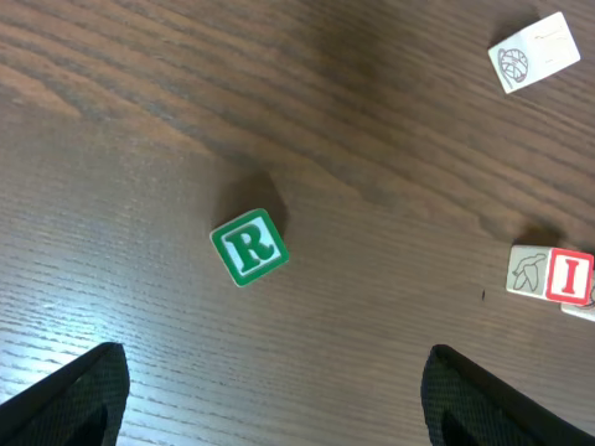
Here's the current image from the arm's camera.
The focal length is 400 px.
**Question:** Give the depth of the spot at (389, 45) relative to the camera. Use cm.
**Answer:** Approximately 24.4 centimeters.

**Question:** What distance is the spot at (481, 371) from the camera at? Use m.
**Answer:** Approximately 0.081 meters.

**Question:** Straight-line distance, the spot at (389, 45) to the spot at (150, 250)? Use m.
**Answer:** Approximately 0.183 meters.

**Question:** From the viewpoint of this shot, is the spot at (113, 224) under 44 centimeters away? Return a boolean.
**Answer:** True

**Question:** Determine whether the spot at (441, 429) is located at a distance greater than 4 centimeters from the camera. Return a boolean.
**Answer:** True

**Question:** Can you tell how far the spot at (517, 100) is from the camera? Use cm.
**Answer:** Approximately 26.4 centimeters.

